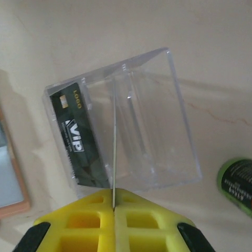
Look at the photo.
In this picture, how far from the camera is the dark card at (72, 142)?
7.3 inches
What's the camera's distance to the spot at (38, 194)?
8.4 inches
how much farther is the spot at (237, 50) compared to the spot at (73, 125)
1.3 inches
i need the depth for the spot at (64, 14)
7.8 inches
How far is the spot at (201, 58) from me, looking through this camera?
8.3 inches
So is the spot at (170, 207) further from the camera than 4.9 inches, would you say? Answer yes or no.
yes
